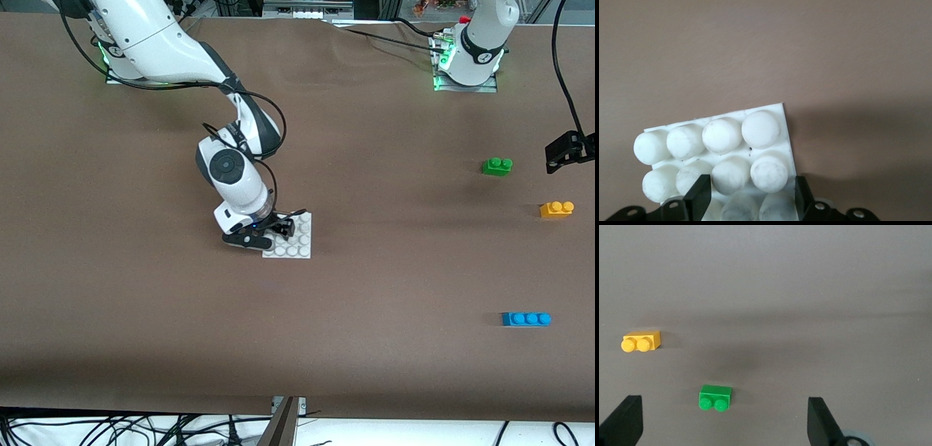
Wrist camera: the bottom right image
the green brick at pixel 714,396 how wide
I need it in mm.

about 66 millimeters

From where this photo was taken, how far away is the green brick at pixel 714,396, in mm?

about 568 millimeters

